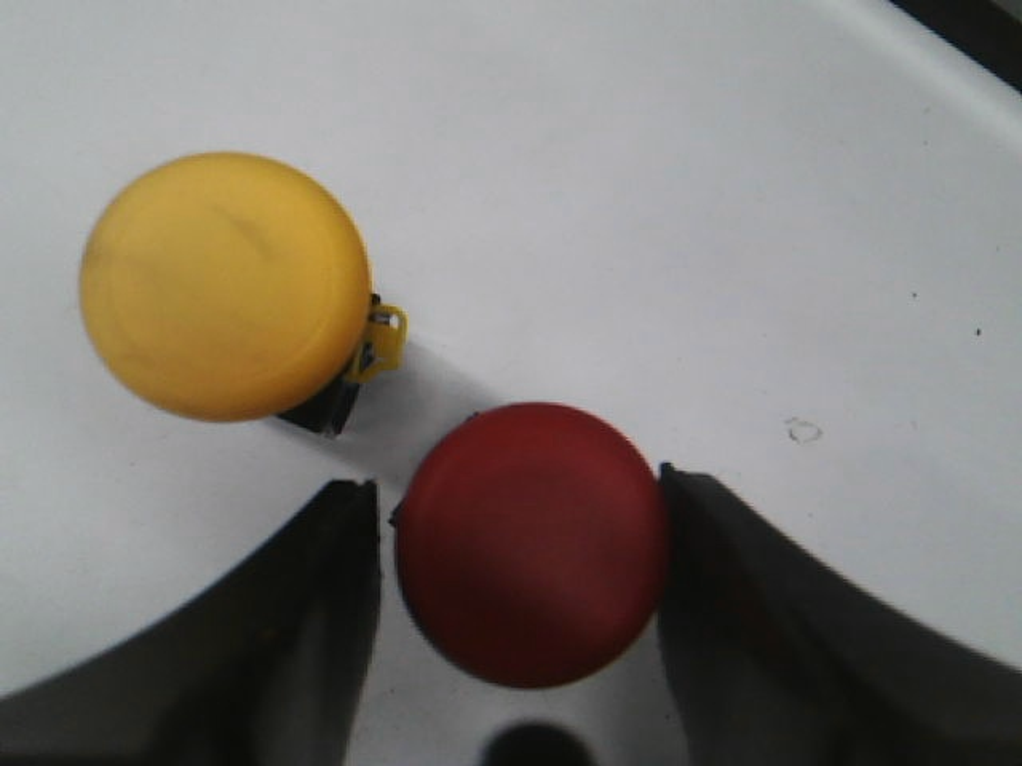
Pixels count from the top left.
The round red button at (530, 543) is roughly 0.04 m across.
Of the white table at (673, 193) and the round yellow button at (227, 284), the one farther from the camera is the white table.
